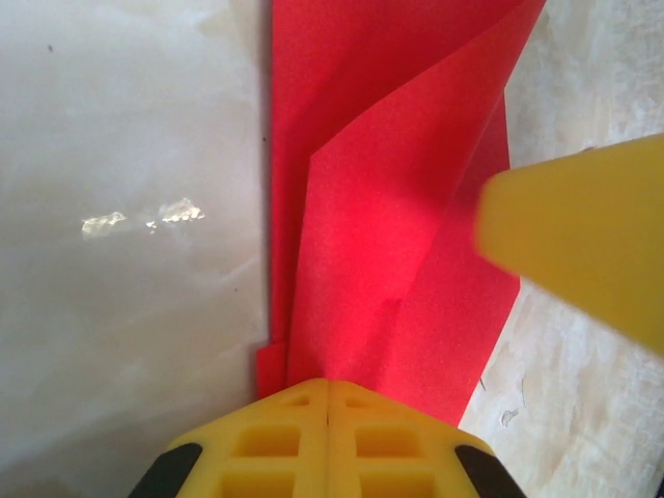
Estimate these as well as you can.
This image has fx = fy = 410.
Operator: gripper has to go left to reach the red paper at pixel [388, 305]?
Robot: no
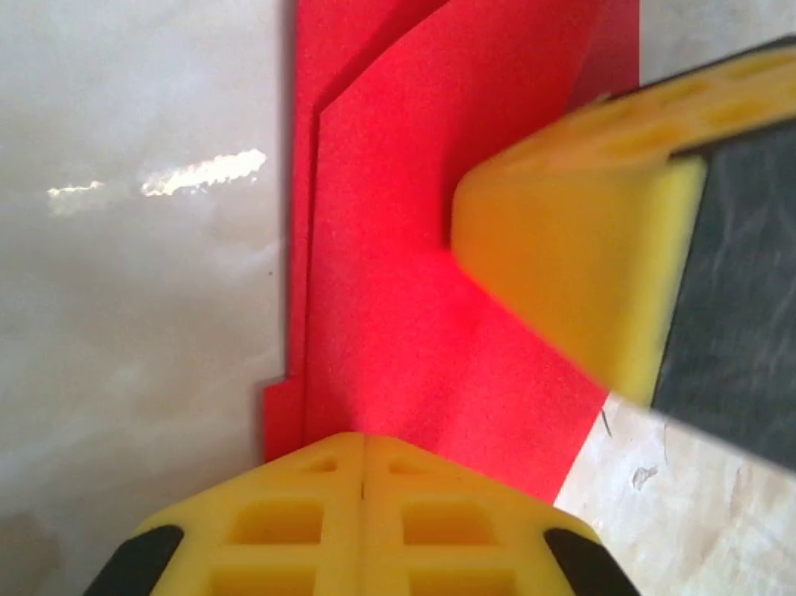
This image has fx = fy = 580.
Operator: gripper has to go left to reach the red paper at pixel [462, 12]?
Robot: no
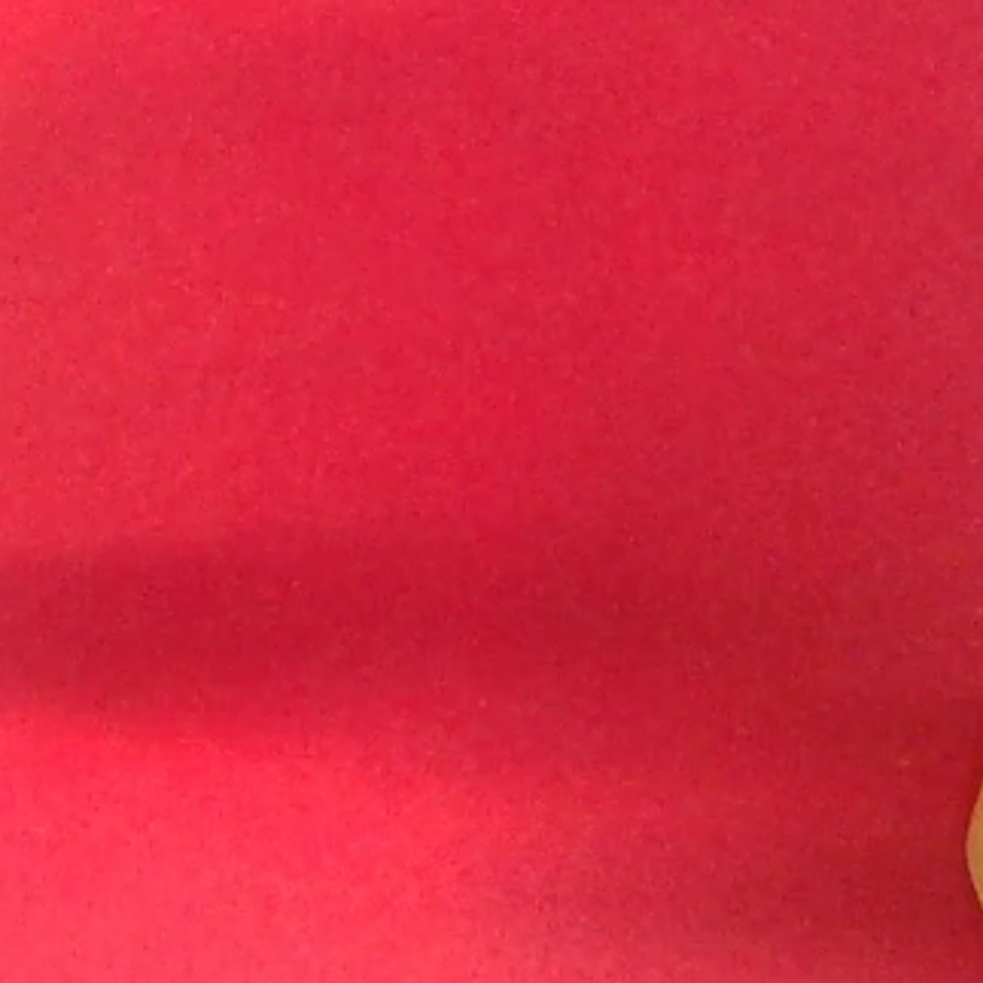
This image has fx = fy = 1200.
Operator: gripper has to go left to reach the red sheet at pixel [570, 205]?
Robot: no
